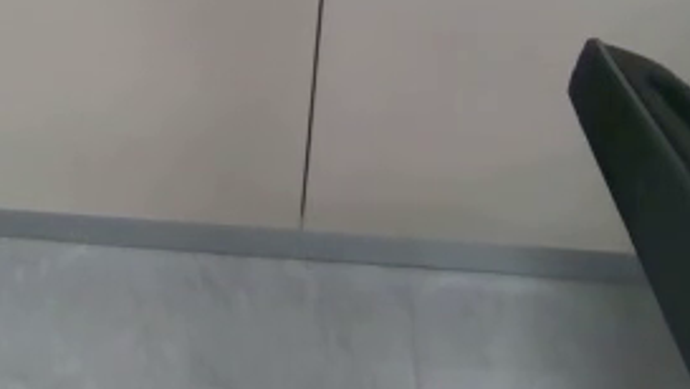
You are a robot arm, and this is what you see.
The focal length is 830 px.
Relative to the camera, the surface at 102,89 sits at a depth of 660 millimeters.
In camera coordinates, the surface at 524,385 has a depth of 837 millimeters.
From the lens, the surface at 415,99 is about 678 millimeters away.
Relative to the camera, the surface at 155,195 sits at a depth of 758 millimeters.
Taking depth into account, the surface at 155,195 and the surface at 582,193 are 383 millimeters apart.
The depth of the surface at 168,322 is 833 millimeters.
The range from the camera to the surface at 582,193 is 764 millimeters.
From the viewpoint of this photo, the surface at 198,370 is 803 millimeters away.
